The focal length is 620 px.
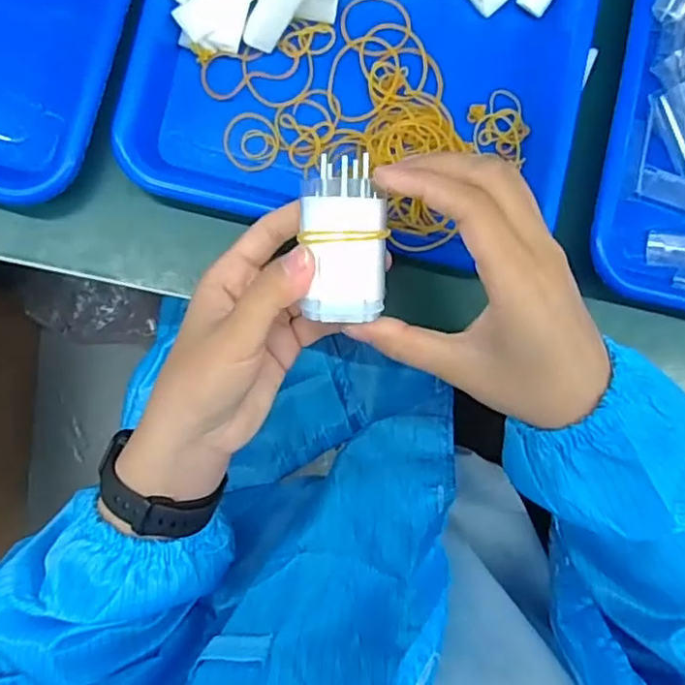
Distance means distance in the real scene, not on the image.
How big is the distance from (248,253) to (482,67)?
0.199 meters

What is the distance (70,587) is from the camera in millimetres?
297

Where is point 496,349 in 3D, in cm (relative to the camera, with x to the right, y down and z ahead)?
(6.6, 0.1, 26.5)

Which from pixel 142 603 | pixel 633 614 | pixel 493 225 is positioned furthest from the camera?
pixel 633 614

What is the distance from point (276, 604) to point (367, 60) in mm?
299

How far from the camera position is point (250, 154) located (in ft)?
1.125

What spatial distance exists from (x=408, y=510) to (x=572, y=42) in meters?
0.295

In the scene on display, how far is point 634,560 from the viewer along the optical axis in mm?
319

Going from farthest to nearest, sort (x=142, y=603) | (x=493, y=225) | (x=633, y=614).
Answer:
(x=633, y=614), (x=142, y=603), (x=493, y=225)

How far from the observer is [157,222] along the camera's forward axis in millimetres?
345

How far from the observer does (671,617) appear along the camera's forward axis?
0.328 metres

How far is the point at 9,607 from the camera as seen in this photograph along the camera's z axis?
0.296 meters

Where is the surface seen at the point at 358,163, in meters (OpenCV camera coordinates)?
(0.009, -0.106, 0.347)

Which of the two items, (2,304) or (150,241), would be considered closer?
(150,241)

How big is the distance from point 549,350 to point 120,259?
0.232 m

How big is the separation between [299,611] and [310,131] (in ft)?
0.824

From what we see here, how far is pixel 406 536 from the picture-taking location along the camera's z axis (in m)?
0.360

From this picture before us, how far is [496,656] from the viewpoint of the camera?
289mm

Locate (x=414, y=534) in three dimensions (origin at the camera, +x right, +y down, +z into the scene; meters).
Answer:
(0.041, 0.106, 0.361)

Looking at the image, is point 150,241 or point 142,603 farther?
point 150,241

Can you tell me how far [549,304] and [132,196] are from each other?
23.5cm

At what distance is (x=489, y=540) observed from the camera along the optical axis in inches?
18.39

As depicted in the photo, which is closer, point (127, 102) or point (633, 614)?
point (127, 102)
